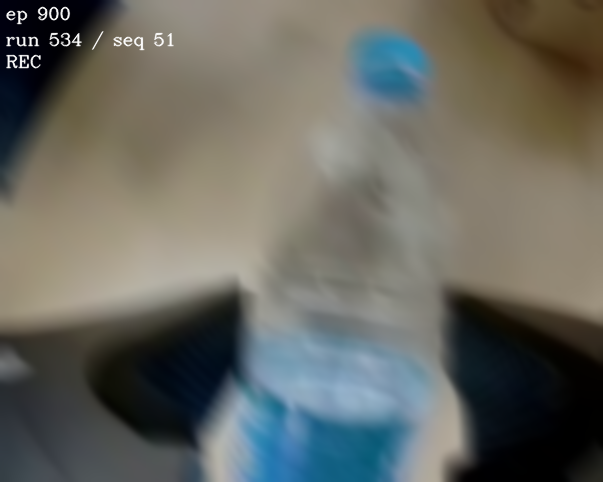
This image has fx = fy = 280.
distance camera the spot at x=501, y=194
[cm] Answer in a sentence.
In this image, the depth of the spot at x=501, y=194 is roughly 12.2cm.
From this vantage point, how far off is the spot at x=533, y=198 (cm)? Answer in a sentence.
By my estimate, the spot at x=533, y=198 is 11.9cm from the camera.
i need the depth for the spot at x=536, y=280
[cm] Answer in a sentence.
The camera sees the spot at x=536, y=280 at a depth of 12.0cm.
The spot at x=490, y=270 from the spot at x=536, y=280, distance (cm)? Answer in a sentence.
Measured in 3D, the distance from the spot at x=490, y=270 to the spot at x=536, y=280 is 2.8cm.
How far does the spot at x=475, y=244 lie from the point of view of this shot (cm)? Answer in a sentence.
The spot at x=475, y=244 sits 12.5cm from the camera.
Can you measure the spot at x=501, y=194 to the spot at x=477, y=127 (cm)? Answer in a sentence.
distance from the spot at x=501, y=194 to the spot at x=477, y=127 is roughly 3.9cm
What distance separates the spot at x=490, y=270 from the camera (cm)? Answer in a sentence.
Seen from the camera, the spot at x=490, y=270 lies at a depth of 12.4cm.
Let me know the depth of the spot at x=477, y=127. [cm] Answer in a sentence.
The depth at the spot at x=477, y=127 is 12.3cm.
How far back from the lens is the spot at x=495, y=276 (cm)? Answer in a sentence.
The depth at the spot at x=495, y=276 is 12.4cm.
